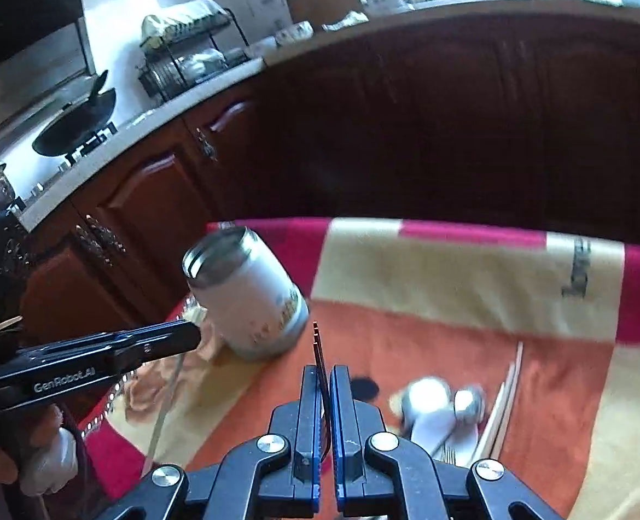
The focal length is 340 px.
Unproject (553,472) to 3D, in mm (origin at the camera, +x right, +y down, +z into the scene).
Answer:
(176, 152, 168)

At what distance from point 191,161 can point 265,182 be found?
0.985 feet

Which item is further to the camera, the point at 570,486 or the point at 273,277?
the point at 273,277

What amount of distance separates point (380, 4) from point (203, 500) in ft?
4.696

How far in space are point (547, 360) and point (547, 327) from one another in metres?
0.029

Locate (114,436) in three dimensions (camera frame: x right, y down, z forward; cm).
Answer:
(-28.1, 23.2, 34.8)

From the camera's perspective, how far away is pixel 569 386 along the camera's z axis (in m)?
0.210

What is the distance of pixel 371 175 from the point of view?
3.856 feet

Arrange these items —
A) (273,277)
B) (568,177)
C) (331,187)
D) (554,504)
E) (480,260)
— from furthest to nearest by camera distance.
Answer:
1. (331,187)
2. (568,177)
3. (273,277)
4. (480,260)
5. (554,504)

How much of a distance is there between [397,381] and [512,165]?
82.9 centimetres

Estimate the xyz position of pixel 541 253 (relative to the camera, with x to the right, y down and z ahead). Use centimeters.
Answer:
(20.7, -1.0, 26.8)

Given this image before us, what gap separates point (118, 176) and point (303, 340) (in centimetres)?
70.5

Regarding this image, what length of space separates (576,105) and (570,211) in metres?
0.334

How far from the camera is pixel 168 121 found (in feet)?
2.721

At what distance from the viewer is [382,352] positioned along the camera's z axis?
31.8 centimetres

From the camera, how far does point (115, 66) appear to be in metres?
1.076

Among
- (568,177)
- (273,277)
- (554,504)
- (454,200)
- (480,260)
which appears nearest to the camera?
(554,504)

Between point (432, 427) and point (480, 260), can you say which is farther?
point (480, 260)

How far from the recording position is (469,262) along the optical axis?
31.0cm

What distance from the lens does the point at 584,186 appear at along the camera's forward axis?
2.359 feet

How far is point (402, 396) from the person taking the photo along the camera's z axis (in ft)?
0.891

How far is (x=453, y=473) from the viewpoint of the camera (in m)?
0.065

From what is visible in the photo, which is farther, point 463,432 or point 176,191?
point 176,191
